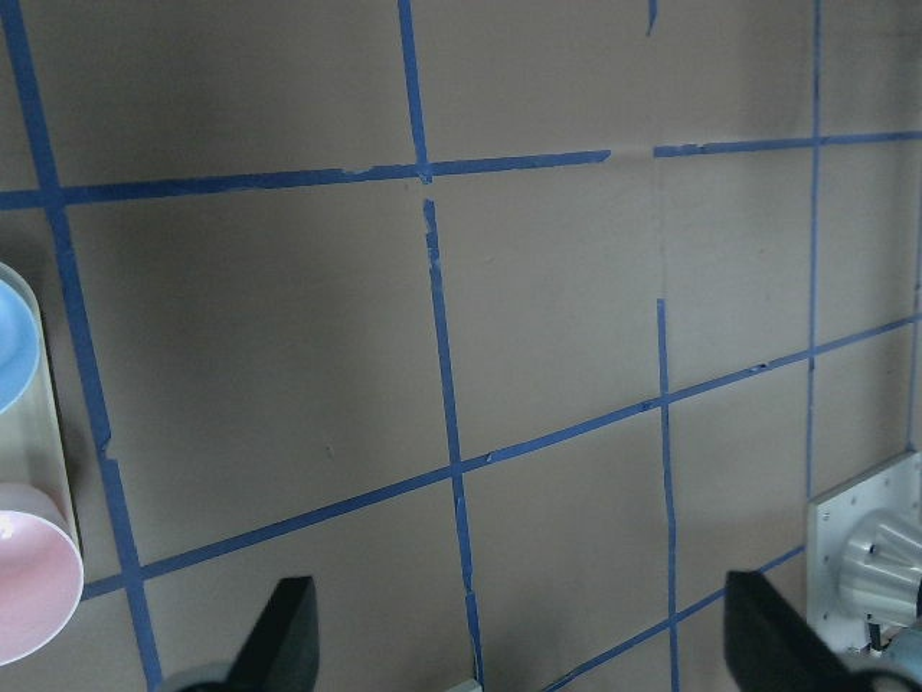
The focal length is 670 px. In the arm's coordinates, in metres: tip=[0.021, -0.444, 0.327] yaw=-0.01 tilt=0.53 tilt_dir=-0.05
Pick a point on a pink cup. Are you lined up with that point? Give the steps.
Pink cup: at (39, 555)
Where the gripper would land: (235, 383)
Gap right in the image ≈ -0.119 m
Gap up in the image ≈ -0.082 m
Image right, in the arm's axes = (cos(yaw), sin(yaw)) = (cos(-0.01), sin(-0.01)) = (1.000, -0.010)
Image up, in the arm's axes = (-sin(yaw), cos(yaw)) = (0.010, 1.000)
Move = gap right · image right + gap up · image up = -0.119 · (1.000, -0.010) + (-0.082) · (0.010, 1.000) = (-0.120, -0.081) m
New position = tip + move = (0.021, -0.444) + (-0.120, -0.081) = (-0.099, -0.525) m
Length of the move = √((-0.120)² + (-0.081)²) = 0.145 m
Lined up (within 0.02 m)? 0.145 ≥ 0.02, so no
